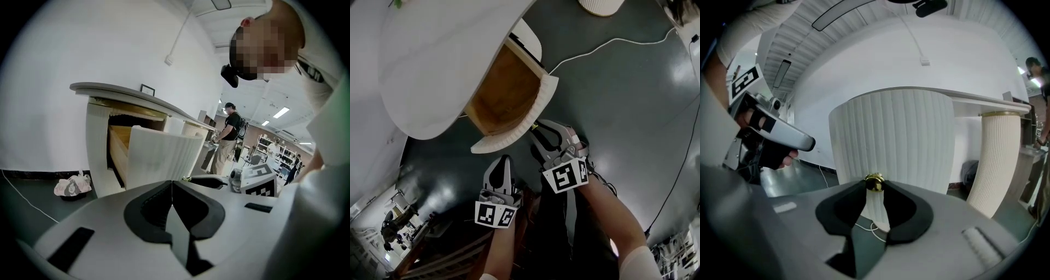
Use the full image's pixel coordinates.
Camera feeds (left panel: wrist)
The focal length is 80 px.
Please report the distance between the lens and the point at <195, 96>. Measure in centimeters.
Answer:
Around 125.5 cm.
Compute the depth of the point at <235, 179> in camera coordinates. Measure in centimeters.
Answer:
Maybe 14.5 cm.
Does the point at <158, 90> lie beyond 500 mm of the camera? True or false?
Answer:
true
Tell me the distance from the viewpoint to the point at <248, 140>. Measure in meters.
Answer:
It's 4.100 m away.
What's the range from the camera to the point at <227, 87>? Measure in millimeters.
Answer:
That's 2607 mm.
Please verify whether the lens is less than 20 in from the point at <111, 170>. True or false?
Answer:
true
